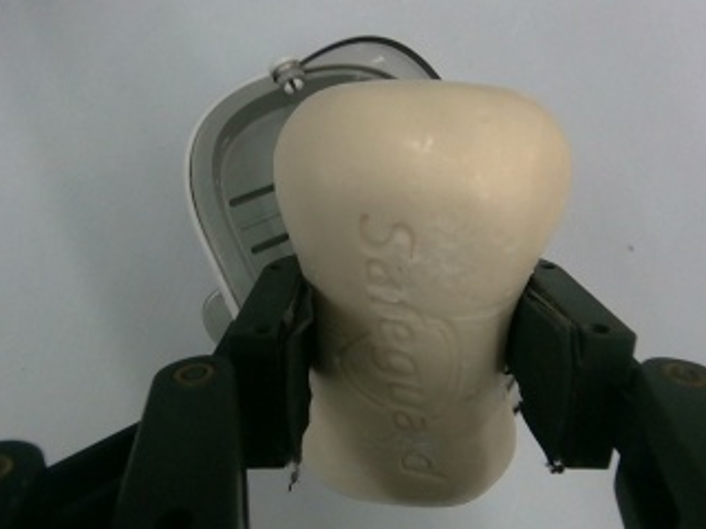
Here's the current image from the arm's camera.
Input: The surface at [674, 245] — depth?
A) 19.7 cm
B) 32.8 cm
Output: A
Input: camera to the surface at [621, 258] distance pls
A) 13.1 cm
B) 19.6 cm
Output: B
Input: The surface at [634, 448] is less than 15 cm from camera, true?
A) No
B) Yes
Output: B
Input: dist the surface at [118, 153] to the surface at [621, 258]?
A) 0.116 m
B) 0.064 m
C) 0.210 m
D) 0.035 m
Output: C
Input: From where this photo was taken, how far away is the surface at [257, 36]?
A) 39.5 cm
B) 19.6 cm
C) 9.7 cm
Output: B
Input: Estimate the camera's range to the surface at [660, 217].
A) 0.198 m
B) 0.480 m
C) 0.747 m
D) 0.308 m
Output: A
